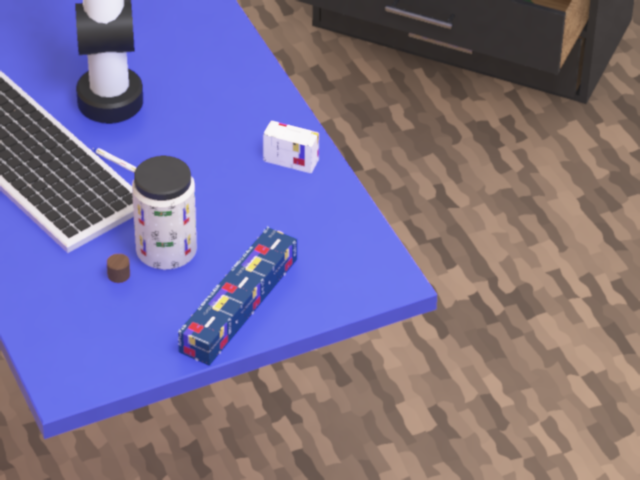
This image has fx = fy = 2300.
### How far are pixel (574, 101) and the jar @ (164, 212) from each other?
About 1.80 m

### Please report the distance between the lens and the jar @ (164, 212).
About 2.82 m

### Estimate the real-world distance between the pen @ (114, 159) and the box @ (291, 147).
About 0.24 m

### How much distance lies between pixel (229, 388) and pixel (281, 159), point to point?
About 0.98 m

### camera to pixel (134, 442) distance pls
About 3.85 m

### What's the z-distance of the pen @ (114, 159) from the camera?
About 3.03 m

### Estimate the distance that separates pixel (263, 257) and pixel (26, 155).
About 0.38 m

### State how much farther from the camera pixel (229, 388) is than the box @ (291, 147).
About 0.93 m

